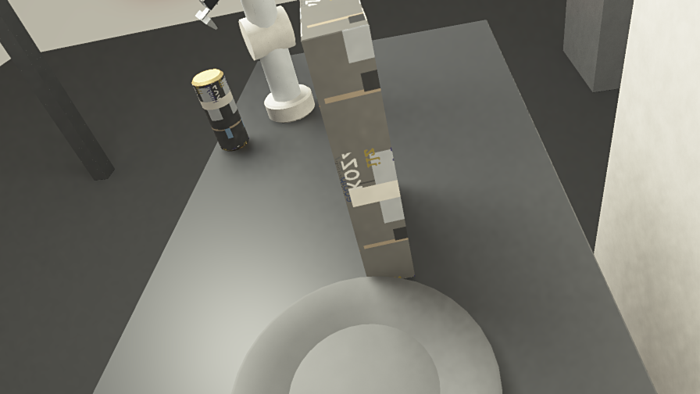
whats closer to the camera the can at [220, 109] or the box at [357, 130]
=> box
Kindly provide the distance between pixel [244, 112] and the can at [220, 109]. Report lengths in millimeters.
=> 166
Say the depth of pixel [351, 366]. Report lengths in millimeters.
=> 463
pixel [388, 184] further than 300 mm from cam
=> Yes.
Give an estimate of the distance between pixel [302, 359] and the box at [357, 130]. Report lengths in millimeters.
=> 236
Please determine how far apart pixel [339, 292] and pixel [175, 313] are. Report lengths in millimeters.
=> 206
